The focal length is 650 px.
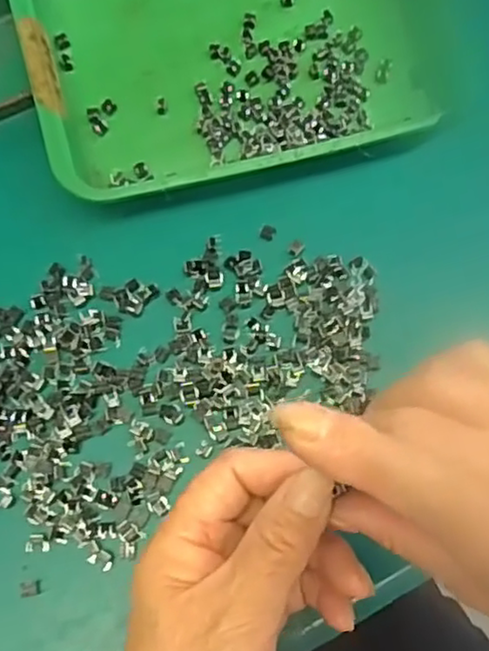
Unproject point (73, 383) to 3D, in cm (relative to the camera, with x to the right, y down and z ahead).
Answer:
(-7.7, 2.8, 30.1)

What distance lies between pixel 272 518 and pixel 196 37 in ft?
0.878

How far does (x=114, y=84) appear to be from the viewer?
35.8 cm

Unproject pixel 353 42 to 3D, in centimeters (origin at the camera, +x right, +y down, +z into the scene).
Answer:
(6.0, -15.1, 36.8)

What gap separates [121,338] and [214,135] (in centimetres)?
11.7

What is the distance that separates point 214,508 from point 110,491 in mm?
80

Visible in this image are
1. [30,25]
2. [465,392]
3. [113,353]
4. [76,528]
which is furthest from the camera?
[30,25]

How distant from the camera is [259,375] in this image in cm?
30.2

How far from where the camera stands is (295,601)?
253 millimetres

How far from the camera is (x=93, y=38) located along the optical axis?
1.200 feet

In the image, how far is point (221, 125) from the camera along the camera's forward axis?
34.9 centimetres

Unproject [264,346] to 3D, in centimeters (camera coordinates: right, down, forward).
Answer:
(1.0, 1.1, 30.8)

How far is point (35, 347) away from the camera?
1.013ft

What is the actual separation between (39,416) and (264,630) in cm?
15.1

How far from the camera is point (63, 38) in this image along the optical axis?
0.364 metres

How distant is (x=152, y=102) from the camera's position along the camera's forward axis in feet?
1.166

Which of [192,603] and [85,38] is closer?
[192,603]

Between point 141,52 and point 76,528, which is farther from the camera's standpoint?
point 141,52

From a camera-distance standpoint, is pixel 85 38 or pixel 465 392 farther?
pixel 85 38

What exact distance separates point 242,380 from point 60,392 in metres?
0.082

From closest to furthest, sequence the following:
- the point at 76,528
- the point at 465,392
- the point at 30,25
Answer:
the point at 465,392, the point at 76,528, the point at 30,25

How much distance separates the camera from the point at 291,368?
0.303 m

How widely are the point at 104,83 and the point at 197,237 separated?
0.320 feet
